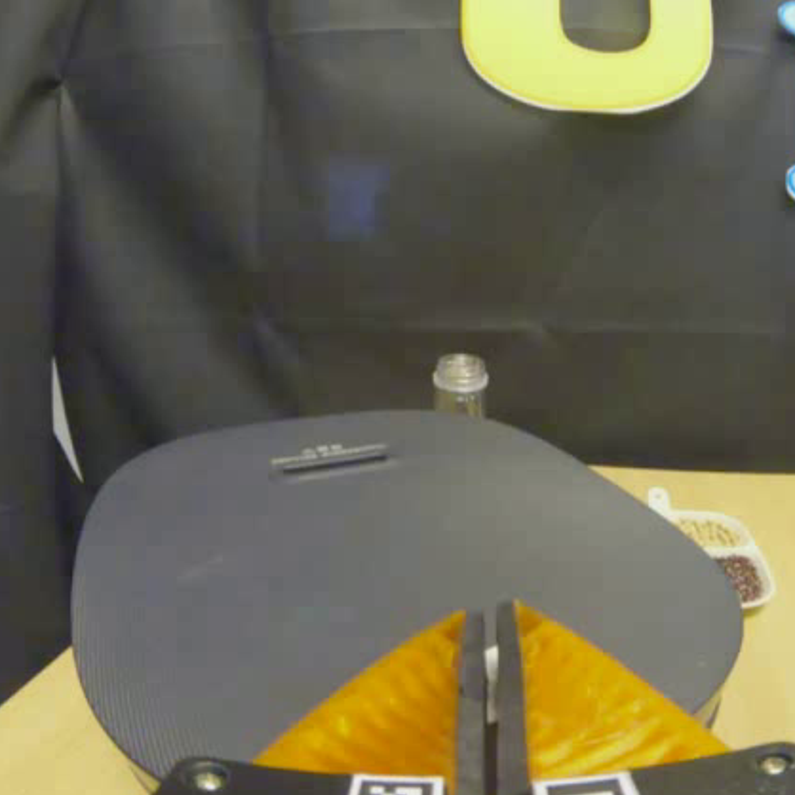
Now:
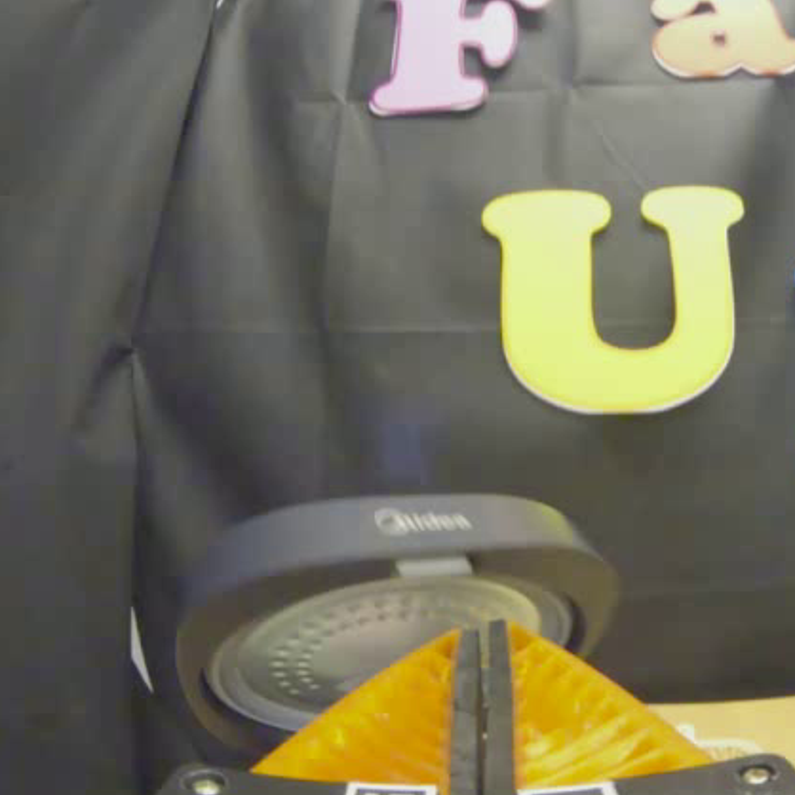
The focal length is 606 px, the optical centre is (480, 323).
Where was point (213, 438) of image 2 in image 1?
[142, 166]
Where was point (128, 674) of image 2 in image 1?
[51, 452]
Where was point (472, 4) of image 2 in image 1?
out of view
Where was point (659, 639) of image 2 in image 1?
[620, 381]
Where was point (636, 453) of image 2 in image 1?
[600, 167]
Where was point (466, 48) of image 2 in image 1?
out of view
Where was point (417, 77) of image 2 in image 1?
out of view
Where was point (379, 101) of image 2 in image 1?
out of view
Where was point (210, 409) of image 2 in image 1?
[140, 136]
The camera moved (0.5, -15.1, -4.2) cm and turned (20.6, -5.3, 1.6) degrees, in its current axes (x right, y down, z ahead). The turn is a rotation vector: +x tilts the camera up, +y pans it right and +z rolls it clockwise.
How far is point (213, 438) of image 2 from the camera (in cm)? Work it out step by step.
In image 1: (142, 166)
Lens distortion: too large to triangulate
Depth by eye ≈ 81.6 cm
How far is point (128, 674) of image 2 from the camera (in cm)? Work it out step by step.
In image 1: (51, 452)
Lens distortion: too large to triangulate
Depth by eye ≈ 68.6 cm
